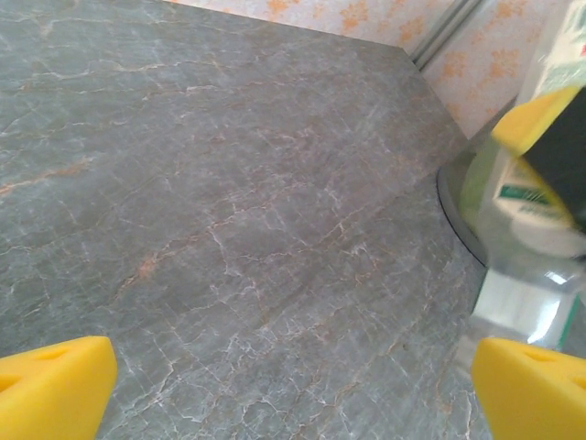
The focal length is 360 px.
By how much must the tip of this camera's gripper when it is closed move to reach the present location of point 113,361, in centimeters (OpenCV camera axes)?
(-4.8, 0.3, 0.1)

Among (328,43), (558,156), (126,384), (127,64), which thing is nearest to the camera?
(558,156)

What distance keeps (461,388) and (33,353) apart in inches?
14.36

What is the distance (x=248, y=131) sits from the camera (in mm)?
389

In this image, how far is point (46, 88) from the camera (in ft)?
1.01

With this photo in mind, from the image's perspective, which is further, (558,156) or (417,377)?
(417,377)

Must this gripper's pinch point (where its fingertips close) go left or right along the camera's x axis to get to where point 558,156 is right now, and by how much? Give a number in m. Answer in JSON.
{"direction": "right", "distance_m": 0.107}

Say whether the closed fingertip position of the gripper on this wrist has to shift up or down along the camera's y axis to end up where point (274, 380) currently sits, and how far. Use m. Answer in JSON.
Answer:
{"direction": "down", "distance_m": 0.084}

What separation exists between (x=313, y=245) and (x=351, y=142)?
17.6 centimetres

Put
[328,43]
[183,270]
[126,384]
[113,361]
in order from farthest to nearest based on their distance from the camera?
[328,43] > [183,270] > [126,384] > [113,361]

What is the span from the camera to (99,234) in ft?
0.87

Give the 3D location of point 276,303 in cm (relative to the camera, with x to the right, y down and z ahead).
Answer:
(-1.0, 6.9, 30.0)

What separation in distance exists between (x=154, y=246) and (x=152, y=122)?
0.13 meters

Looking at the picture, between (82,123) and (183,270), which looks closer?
(183,270)

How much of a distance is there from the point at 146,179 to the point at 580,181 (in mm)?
288

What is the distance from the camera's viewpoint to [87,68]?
1.106 ft

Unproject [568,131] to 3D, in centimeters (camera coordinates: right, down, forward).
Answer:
(11.4, -3.6, 14.5)

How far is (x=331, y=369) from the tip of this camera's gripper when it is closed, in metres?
0.22

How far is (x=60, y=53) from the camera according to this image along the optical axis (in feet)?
1.09

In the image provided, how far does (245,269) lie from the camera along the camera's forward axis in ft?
1.00

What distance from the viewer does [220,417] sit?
239 mm

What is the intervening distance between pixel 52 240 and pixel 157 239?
7.0cm

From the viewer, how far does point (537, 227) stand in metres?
0.15

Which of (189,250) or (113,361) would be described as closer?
(113,361)

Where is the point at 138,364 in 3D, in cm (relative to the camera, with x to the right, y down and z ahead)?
(-9.8, 9.4, 23.4)

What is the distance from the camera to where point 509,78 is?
23.94 inches

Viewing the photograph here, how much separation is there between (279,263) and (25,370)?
0.834ft
